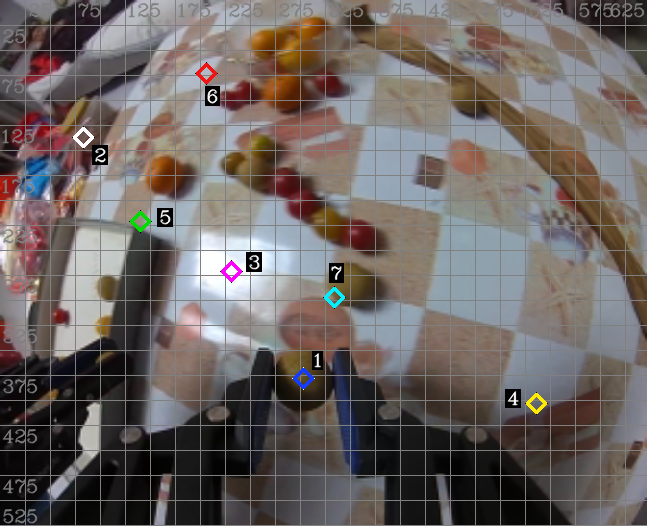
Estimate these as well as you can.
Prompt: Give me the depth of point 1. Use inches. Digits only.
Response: 4.3

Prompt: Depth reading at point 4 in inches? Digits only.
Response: 5.5

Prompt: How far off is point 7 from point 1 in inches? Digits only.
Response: 2.8

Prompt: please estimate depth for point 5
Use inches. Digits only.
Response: 10.2

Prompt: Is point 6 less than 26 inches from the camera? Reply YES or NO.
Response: YES

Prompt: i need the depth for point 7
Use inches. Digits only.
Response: 6.9

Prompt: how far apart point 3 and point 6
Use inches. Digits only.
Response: 10.5

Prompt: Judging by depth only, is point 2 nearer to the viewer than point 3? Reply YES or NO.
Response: NO

